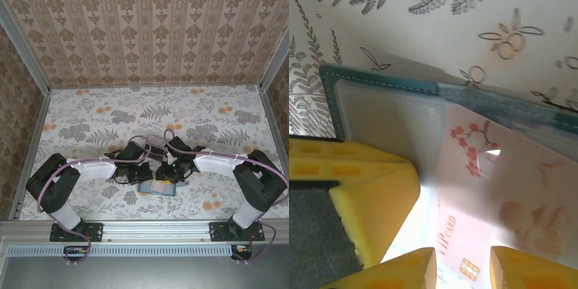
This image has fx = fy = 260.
Camera view: the pale pink credit card at (525, 179) left or right of the gripper?
A) right B) left
-> A
Does the TCP fall short of the pale pink credit card at (525, 179) after 23 mm along its heading?
A) Yes B) No
-> B
